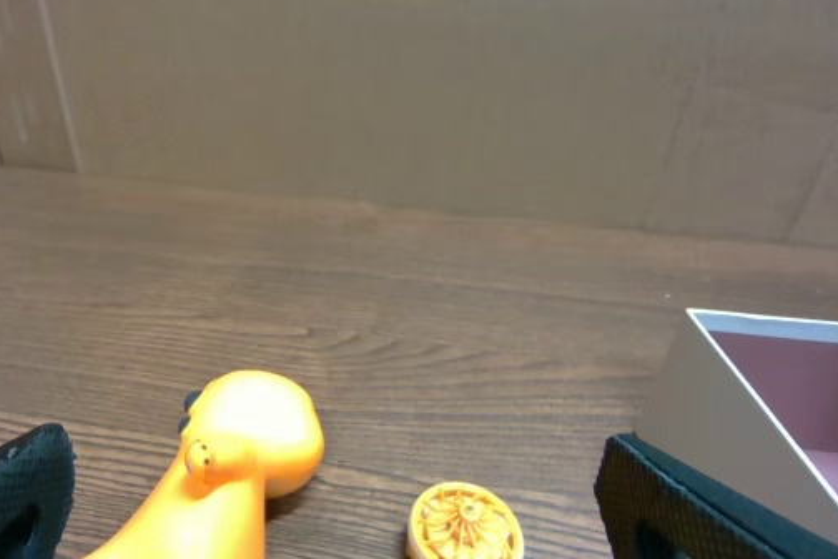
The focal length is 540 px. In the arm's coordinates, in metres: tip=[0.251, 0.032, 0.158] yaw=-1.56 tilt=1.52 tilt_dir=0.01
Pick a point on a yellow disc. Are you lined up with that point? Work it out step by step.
Yellow disc: pixel (461, 523)
Going straight down, the gripper lands: below the image
Gap right in the image ≈ 0.063 m
Gap up in the image ≈ 0.089 m
Image right, in the arm's axes = (cos(yaw), sin(yaw)) = (cos(-1.56), sin(-1.56)) = (0.011, -1.000)
Image up, in the arm's axes = (-sin(yaw), cos(yaw)) = (1.000, 0.011)
Move = gap right × image right + gap up × image up = 0.063 × (0.011, -1.000) + 0.089 × (1.000, 0.011) = (0.090, -0.062) m
New position = tip + move = (0.251, 0.032) + (0.090, -0.062) = (0.341, -0.030) m
Distance to move = √(0.090² + (-0.062)²) = 0.109 m
Lined up (within 0.02 m)? 0.109 ≥ 0.02, so no
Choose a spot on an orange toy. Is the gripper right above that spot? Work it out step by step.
Orange toy: pixel (250, 450)
Going straight down, the gripper lands: below the image
Gap right in the image ≈ -0.033 m
Gap up in the image ≈ 0.095 m
Image right, in the arm's axes = (cos(yaw), sin(yaw)) = (cos(-1.56), sin(-1.56)) = (0.011, -1.000)
Image up, in the arm's axes = (-sin(yaw), cos(yaw)) = (1.000, 0.011)
Move = gap right × image right + gap up × image up = -0.033 × (0.011, -1.000) + 0.095 × (1.000, 0.011) = (0.095, 0.034) m
New position = tip + move = (0.251, 0.032) + (0.095, 0.034) = (0.346, 0.066) m
Distance to move = √(0.095² + 0.034²) = 0.101 m
Lined up (within 0.02 m)? 0.101 ≥ 0.02, so no
